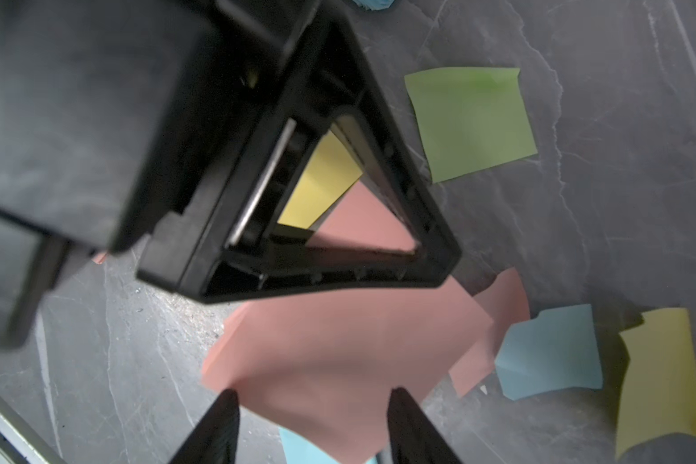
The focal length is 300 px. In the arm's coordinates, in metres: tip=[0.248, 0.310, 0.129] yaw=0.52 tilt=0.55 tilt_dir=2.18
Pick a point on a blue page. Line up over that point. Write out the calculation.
Blue page: at (548, 358)
Spot straight below the gripper: (307, 397)
Offset right in the picture ≈ 0.151 m
Offset up in the picture ≈ -0.014 m, after correcting for the viewing angle (in raw pixels, the point is above the landing spot)
Picture right, in the arm's axes = (cos(yaw), sin(yaw)) = (cos(0.52), sin(0.52)) = (0.868, 0.497)
Picture up, in the arm's axes = (-sin(yaw), cos(yaw)) = (-0.497, 0.868)
Move = offset right * picture right + offset up * picture up = 0.151 * (0.868, 0.497) + (-0.014) * (-0.497, 0.868) = (0.138, 0.063) m
Target = tip + move = (0.248, 0.310) + (0.138, 0.063) = (0.386, 0.373) m
Length of the move = sqrt(0.138^2 + 0.063^2) = 0.152 m
Lined up before moving (within 0.02 m)? 0.152 >= 0.02, so no
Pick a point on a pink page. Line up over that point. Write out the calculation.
Pink page: at (503, 300)
Spot straight below the gripper: (307, 397)
Offset right in the picture ≈ 0.124 m
Offset up in the picture ≈ 0.020 m
Picture right, in the arm's axes = (cos(yaw), sin(yaw)) = (cos(0.52), sin(0.52)) = (0.868, 0.497)
Picture up, in the arm's axes = (-sin(yaw), cos(yaw)) = (-0.497, 0.868)
Move = offset right * picture right + offset up * picture up = 0.124 * (0.868, 0.497) + 0.020 * (-0.497, 0.868) = (0.098, 0.079) m
Target = tip + move = (0.248, 0.310) + (0.098, 0.079) = (0.346, 0.389) m
Length of the move = sqrt(0.098^2 + 0.079^2) = 0.126 m
Lined up before moving (within 0.02 m)? 0.126 >= 0.02, so no
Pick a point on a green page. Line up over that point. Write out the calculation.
Green page: at (467, 101)
Spot straight below the gripper: (307, 397)
Offset right in the picture ≈ 0.105 m
Offset up in the picture ≈ 0.147 m
Picture right, in the arm's axes = (cos(yaw), sin(yaw)) = (cos(0.52), sin(0.52)) = (0.868, 0.497)
Picture up, in the arm's axes = (-sin(yaw), cos(yaw)) = (-0.497, 0.868)
Move = offset right * picture right + offset up * picture up = 0.105 * (0.868, 0.497) + 0.147 * (-0.497, 0.868) = (0.018, 0.180) m
Target = tip + move = (0.248, 0.310) + (0.018, 0.180) = (0.266, 0.490) m
Length of the move = sqrt(0.018^2 + 0.180^2) = 0.181 m
Lined up before moving (within 0.02 m)? 0.181 >= 0.02, so no
